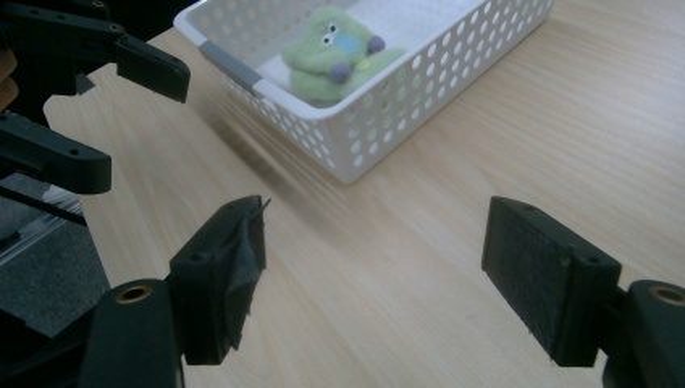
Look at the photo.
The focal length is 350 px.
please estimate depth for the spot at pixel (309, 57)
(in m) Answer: approximately 0.296 m
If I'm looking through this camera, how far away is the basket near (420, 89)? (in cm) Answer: approximately 24.7 cm
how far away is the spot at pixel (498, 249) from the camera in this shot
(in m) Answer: approximately 0.094 m
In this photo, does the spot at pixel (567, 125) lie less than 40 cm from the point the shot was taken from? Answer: yes
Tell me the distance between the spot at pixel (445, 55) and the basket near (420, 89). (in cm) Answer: approximately 2.9 cm
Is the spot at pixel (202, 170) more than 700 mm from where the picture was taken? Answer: no
